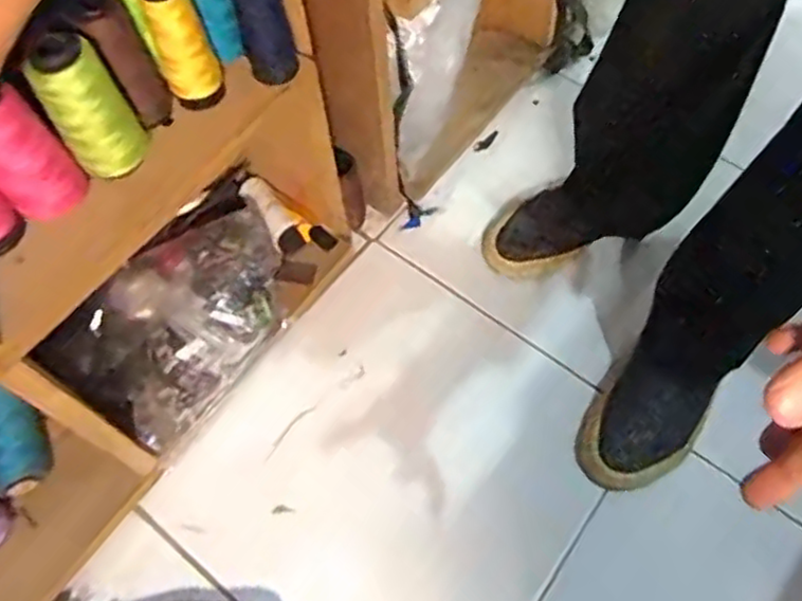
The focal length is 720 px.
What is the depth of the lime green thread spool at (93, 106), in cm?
50.6
